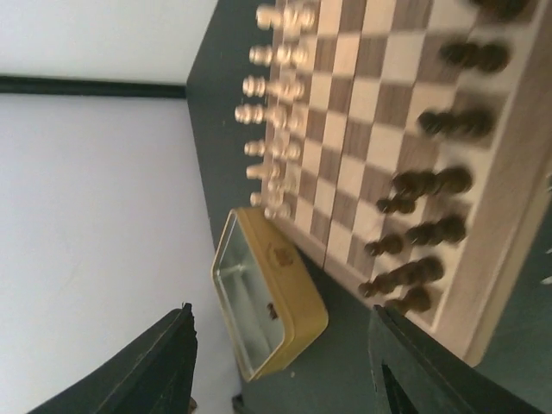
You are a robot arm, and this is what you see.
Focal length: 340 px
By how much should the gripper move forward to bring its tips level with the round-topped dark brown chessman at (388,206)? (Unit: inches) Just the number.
5.0
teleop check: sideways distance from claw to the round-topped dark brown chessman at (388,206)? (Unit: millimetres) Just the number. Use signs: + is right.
70
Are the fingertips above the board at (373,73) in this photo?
no
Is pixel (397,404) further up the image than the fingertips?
no
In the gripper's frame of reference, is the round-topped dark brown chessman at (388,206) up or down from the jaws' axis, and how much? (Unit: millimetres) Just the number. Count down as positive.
24
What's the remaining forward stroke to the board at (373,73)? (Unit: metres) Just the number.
0.196
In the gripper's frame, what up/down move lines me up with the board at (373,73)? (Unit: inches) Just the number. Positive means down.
-2.1
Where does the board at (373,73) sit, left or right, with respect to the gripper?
right
